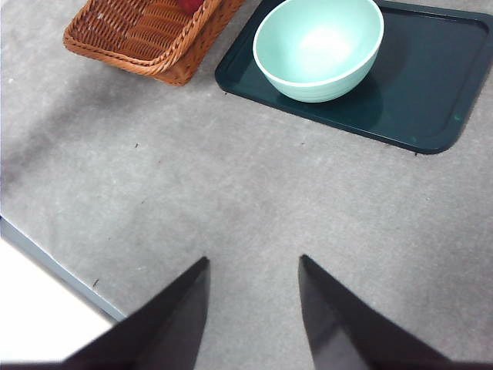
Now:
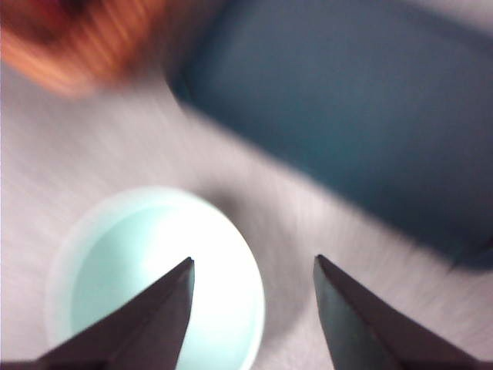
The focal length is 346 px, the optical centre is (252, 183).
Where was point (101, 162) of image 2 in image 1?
[170, 127]
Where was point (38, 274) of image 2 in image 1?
[128, 201]
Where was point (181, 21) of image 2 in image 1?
[220, 38]
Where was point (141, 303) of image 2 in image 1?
on the gripper
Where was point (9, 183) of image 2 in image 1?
[109, 149]
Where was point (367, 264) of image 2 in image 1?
[354, 162]
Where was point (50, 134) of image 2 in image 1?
[136, 116]
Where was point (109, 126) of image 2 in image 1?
[175, 105]
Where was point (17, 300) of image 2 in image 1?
[113, 218]
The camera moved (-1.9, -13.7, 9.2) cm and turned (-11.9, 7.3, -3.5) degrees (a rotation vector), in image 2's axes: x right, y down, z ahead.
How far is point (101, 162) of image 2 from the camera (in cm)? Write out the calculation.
Match in image 1: (170, 127)
Lens distortion: small
Corrected for the turn = (170, 127) rotated by (11.9, -7.3, 3.5) degrees = (121, 38)
Disparity in y = 38 - 162 = -124 px
Pixels from centre = 38 - 183 = -145 px
Depth = (focal length × move down - pixels from centre × move ahead) / disparity = (346 × (-13.7) - (-145) × 9.2) / (-124) = (-4740.2 - (-1334)) / (-124) = -3406.2 / (-124) = 27.5 cm
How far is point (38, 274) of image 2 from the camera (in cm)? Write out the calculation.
Match in image 1: (128, 201)
Lens distortion: small
Corrected for the turn = (128, 201) rotated by (11.9, -7.3, 3.5) degrees = (75, 118)
Disparity in y = 118 - 274 = -156 px
Pixels from centre = 118 - 183 = -65 px
Depth = (focal length × move down - pixels from centre × move ahead) / disparity = (346 × (-13.7) - (-65) × 9.2) / (-156) = (-4740.2 - (-598)) / (-156) = -4142.2 / (-156) = 26.6 cm
